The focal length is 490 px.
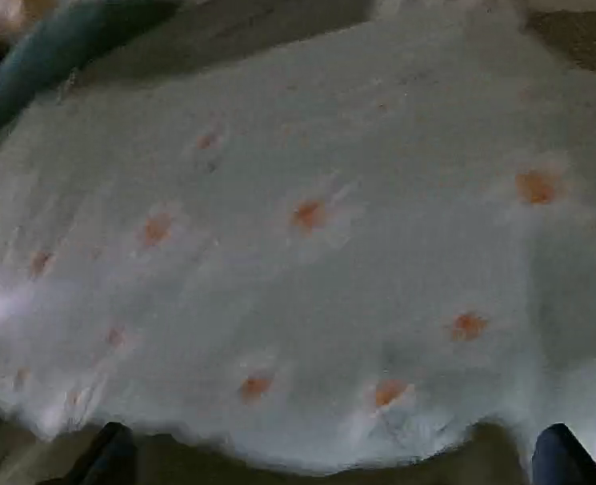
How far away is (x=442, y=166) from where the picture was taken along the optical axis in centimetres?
35.7

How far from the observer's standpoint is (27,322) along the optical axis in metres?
0.458

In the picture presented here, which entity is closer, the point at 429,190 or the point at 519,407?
the point at 519,407

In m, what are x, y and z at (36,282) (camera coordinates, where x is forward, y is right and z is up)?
(0.478, -0.288, -0.036)

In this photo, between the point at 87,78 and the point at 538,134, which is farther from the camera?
the point at 87,78

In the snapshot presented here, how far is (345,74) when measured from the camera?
46.3cm

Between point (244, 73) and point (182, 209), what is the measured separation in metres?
0.211

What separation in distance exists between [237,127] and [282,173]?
89 mm

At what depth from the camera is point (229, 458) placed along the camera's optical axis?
0.283 metres

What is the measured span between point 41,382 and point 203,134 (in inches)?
11.58

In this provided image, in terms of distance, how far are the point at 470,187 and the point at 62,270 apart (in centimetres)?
40.2

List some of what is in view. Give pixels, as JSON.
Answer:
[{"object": "floral cloth", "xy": [378, 258]}]

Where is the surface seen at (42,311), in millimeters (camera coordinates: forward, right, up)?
(456, -270, -65)

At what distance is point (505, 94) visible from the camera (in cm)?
36.9

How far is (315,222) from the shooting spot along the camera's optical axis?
375mm

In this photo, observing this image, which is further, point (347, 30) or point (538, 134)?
point (347, 30)

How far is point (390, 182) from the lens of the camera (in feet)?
1.202

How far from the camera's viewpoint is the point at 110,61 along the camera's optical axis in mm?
752
